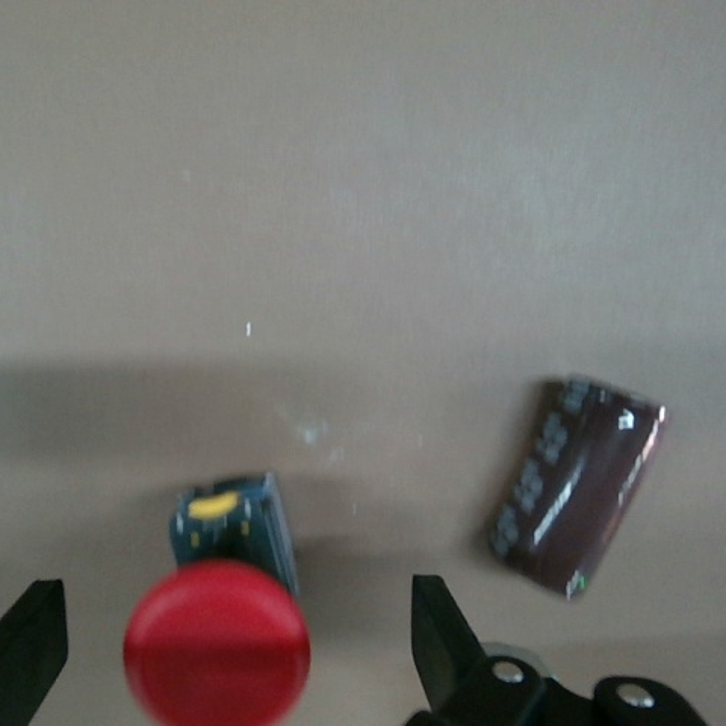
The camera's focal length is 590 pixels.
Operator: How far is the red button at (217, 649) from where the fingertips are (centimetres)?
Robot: 4.1 centimetres.
